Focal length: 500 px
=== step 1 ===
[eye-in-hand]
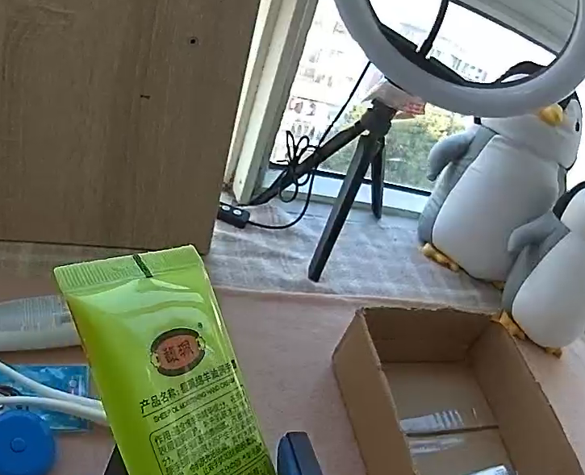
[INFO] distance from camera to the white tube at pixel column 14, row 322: 32 cm
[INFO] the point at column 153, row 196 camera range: 45 cm
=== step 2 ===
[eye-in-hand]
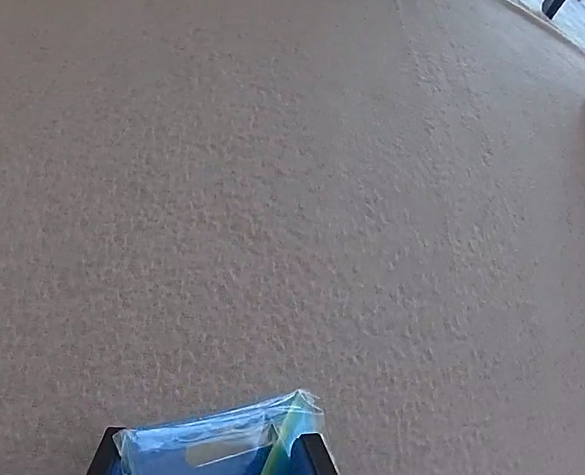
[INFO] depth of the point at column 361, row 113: 21 cm
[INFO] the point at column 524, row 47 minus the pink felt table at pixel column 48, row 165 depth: 17 cm
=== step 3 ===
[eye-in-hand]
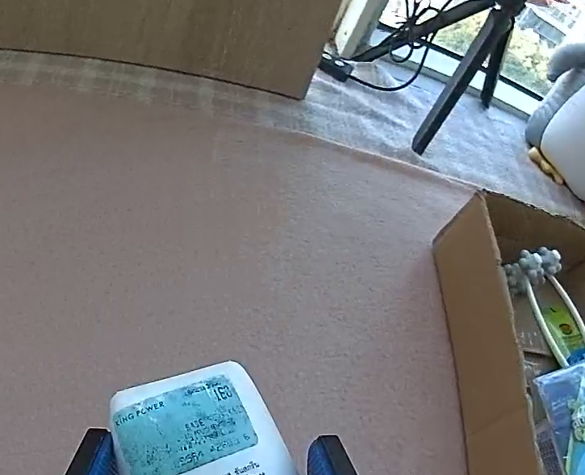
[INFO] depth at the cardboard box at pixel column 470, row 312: 31 cm
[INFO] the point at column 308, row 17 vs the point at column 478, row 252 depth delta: 7 cm
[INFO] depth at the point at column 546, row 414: 27 cm
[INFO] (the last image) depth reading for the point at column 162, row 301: 27 cm
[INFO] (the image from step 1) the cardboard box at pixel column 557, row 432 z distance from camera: 37 cm
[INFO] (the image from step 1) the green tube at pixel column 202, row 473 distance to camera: 9 cm
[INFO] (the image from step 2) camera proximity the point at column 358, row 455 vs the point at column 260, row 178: The point at column 358, row 455
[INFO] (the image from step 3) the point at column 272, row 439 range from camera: 11 cm
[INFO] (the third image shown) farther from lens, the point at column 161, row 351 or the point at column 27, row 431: The point at column 161, row 351
